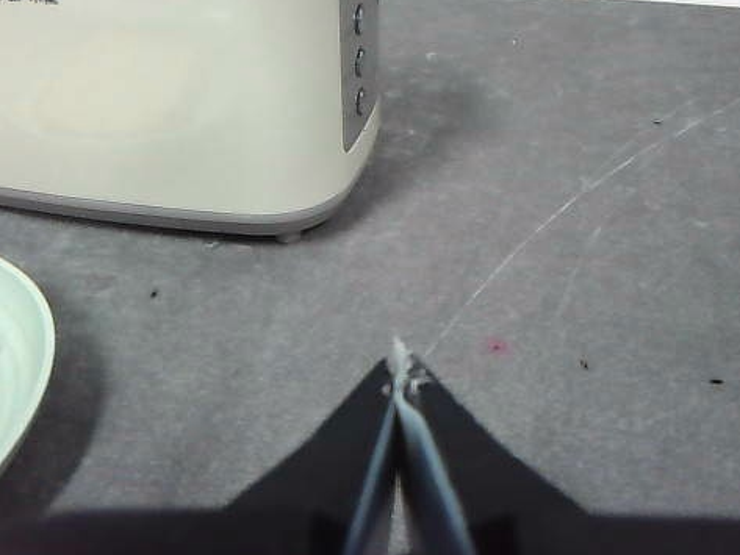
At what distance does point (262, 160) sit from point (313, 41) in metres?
0.06

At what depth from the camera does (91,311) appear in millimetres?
322

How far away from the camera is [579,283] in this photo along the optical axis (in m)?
0.34

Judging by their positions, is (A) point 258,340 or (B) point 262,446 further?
(A) point 258,340

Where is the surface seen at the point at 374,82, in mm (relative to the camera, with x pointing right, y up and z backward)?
(3, 107, -380)

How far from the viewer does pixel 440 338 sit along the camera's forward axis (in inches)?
12.14

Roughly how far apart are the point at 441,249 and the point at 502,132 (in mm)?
143

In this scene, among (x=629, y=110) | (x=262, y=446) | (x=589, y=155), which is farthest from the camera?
(x=629, y=110)

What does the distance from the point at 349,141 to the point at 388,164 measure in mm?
82

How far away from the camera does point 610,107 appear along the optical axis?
493mm

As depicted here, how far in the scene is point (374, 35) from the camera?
36.0 centimetres

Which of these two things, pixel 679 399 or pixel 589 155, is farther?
pixel 589 155

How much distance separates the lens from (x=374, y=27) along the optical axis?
35.7 cm

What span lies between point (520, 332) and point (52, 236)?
0.782 feet

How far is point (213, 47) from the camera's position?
11.43 inches

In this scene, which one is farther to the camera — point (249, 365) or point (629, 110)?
point (629, 110)

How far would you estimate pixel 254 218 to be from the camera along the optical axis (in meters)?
0.34

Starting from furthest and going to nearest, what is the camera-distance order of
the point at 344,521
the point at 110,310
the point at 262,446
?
the point at 110,310 > the point at 262,446 > the point at 344,521

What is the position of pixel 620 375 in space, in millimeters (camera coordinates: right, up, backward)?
(104, -41, -291)

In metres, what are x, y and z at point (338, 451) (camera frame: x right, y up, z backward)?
(-0.004, -0.023, -0.094)

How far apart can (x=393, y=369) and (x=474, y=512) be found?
0.166 feet

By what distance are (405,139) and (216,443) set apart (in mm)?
255

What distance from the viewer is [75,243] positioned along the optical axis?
363 mm
